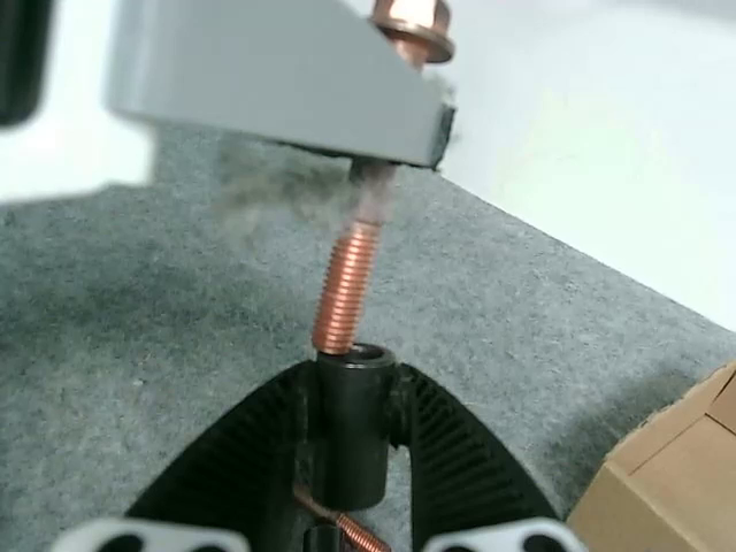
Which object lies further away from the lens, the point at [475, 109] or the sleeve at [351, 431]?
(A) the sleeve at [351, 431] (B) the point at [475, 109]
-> B
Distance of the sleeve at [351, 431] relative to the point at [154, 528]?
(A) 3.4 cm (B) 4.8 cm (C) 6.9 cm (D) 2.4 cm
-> B
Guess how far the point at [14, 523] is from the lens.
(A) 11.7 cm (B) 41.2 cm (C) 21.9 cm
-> C
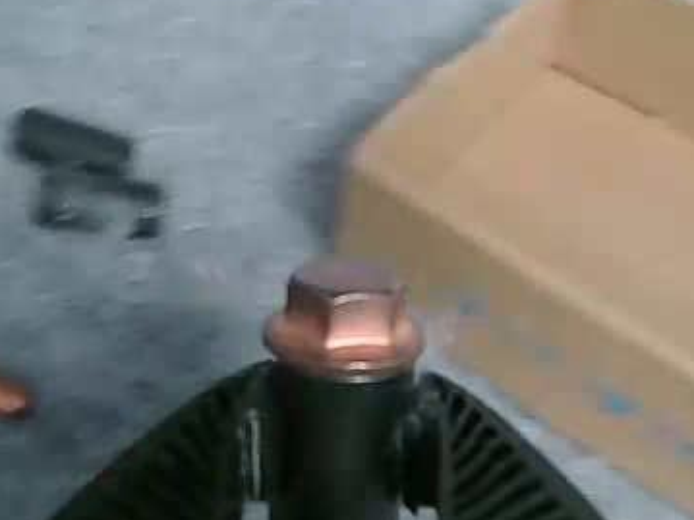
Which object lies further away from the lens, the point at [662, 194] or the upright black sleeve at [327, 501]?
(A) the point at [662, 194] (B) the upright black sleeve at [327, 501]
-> A
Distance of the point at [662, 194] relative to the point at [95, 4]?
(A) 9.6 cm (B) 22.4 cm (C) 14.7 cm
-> B
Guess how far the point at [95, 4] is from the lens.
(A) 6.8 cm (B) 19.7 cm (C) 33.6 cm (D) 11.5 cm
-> C
